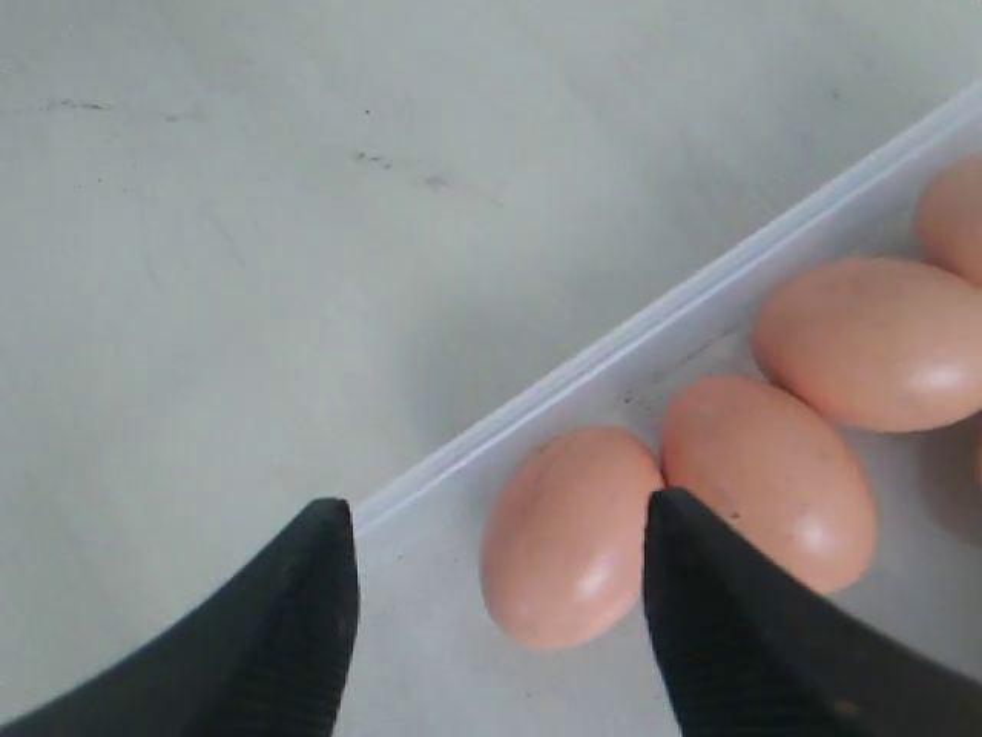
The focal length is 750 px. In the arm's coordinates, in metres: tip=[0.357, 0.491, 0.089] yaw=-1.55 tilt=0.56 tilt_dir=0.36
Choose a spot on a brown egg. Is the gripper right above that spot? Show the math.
Brown egg: pixel (566, 538)
Where the gripper would land: (541, 522)
Error right in the picture ≈ 0.007 m
Error up in the picture ≈ -0.003 m
Picture right, in the arm's axes = (cos(yaw), sin(yaw)) = (cos(-1.55), sin(-1.55)) = (0.021, -1.000)
Picture up, in the arm's axes = (-sin(yaw), cos(yaw)) = (1.000, 0.021)
Move = error right × picture right + error up × picture up = 0.007 × (0.021, -1.000) + (-0.003) × (1.000, 0.021) = (-0.003, -0.007) m
Goal = tip + move = (0.357, 0.491) + (-0.003, -0.007) = (0.354, 0.484) m
Distance to move = √((-0.003)² + (-0.007)²) = 0.008 m
Lined up (within 0.02 m)? 0.008 < 0.02, so yes
